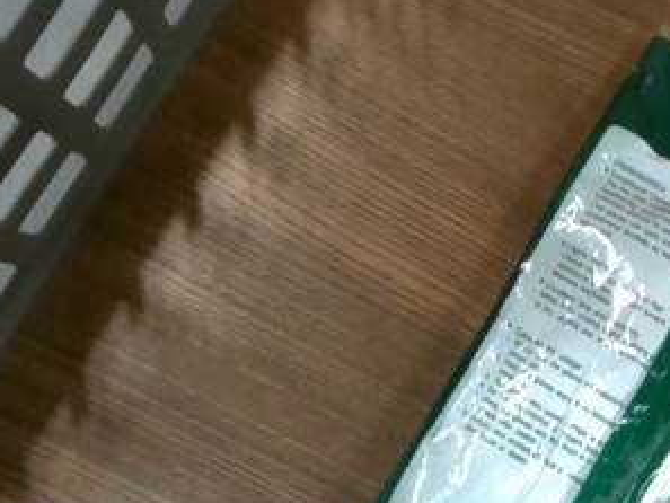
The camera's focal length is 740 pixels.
> Tell me the distance from the camera to the spot at pixel <206, 168>.
A) 16.6 cm B) 27.6 cm
B
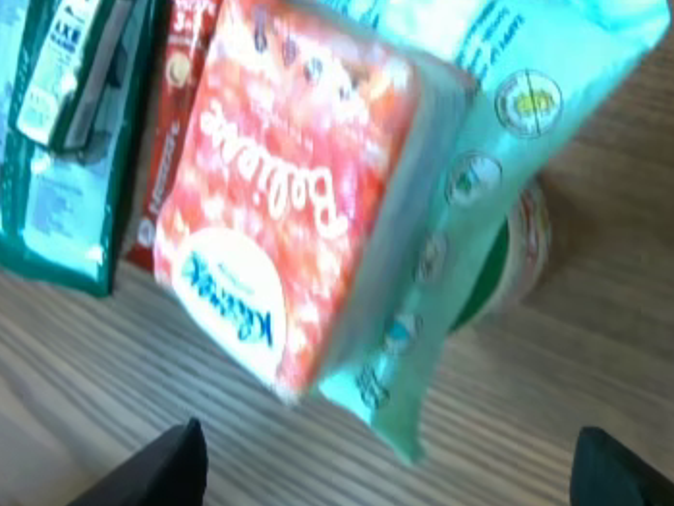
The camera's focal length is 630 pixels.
> Tell me the distance from the camera to the spot at pixel <597, 95>.
A) 5.7 cm B) 11.8 cm
B
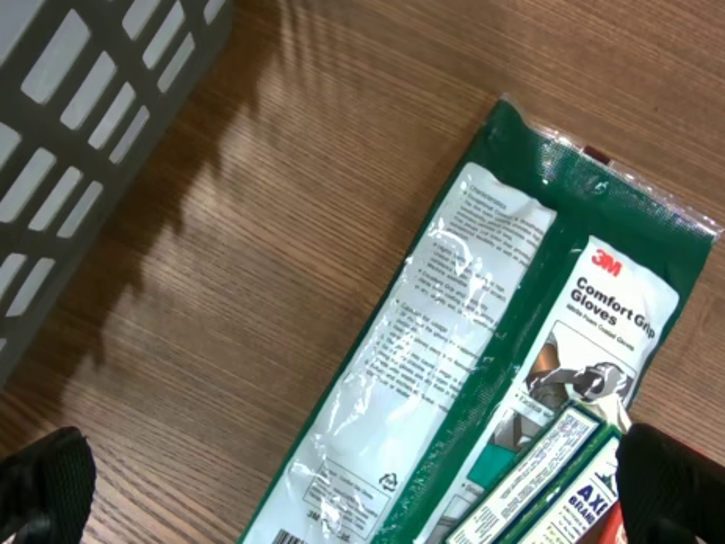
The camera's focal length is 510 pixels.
> Tell me the distance from the camera to the spot at pixel <678, 239>.
A) 17.6 cm B) 39.8 cm C) 26.5 cm
C
